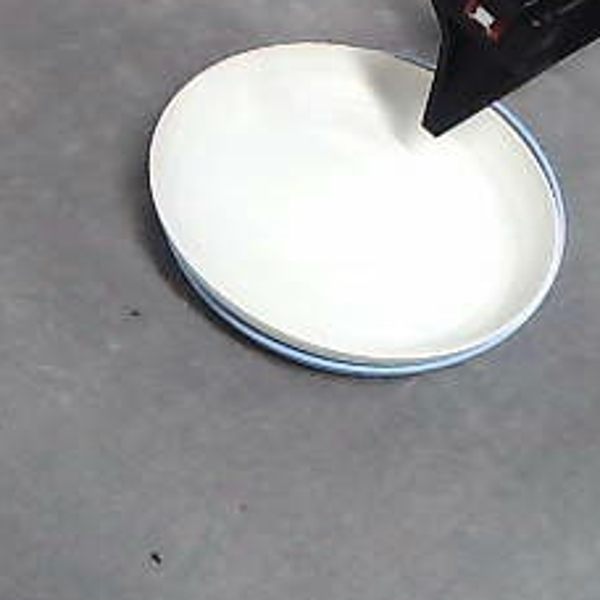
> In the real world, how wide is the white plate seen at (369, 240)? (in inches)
7.9
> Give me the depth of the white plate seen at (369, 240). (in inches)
22.9
